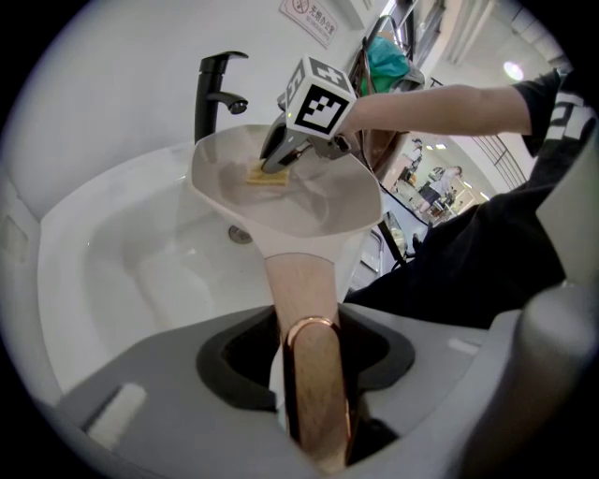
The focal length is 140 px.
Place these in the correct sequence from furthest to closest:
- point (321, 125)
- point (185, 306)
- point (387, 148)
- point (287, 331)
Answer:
point (387, 148), point (185, 306), point (321, 125), point (287, 331)

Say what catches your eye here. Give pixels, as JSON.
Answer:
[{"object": "wooden handle", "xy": [301, 297]}]

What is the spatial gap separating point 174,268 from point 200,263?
5.4 centimetres

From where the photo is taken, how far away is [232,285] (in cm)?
24.4

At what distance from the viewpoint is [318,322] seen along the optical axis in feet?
0.239

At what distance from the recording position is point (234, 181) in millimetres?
244

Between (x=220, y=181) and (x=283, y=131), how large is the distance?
0.461 feet

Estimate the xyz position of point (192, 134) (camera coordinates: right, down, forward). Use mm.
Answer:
(-246, -237, 230)

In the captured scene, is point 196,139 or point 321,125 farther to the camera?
point 196,139

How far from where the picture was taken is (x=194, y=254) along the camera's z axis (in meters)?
0.245

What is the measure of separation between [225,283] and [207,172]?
0.197m

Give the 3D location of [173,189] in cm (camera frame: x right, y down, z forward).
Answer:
(-22.0, -8.5, 18.9)

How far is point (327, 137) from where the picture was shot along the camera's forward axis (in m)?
0.161

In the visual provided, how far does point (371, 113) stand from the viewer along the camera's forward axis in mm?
147

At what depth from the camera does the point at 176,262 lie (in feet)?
0.732

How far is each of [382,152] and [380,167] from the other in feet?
0.242

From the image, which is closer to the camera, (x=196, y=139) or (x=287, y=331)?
(x=287, y=331)

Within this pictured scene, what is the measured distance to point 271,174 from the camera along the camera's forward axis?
26.4cm
